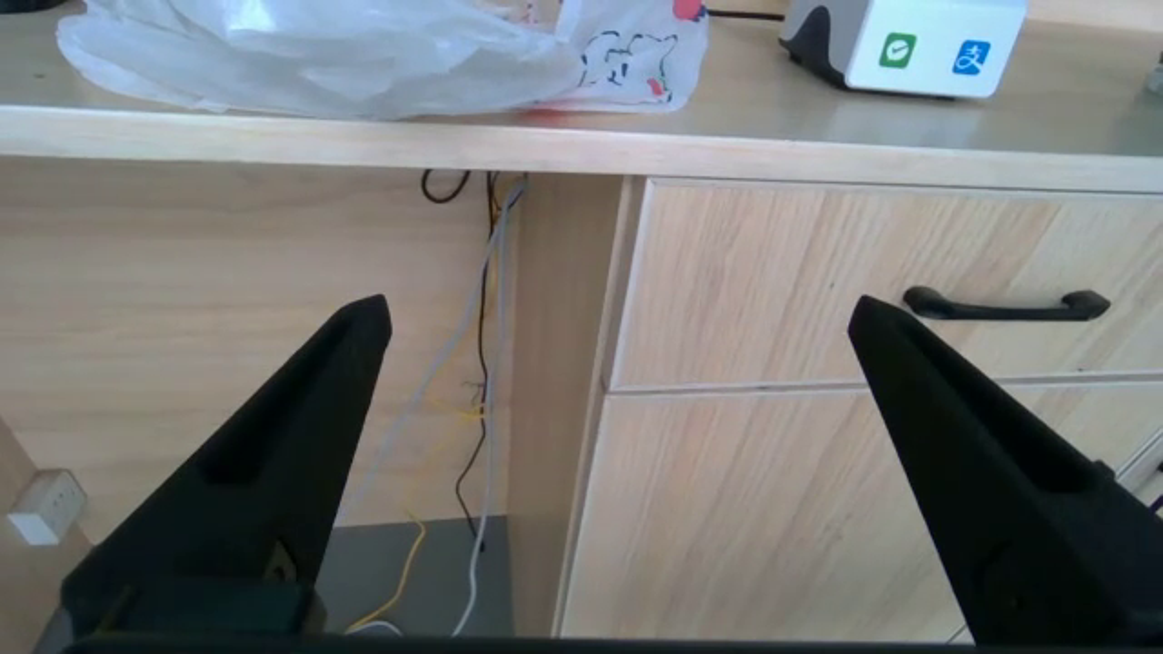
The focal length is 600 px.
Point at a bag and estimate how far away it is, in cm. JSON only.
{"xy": [382, 60], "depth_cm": 18.2}
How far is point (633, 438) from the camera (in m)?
0.382
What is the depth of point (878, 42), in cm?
32.3
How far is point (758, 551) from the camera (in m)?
0.484
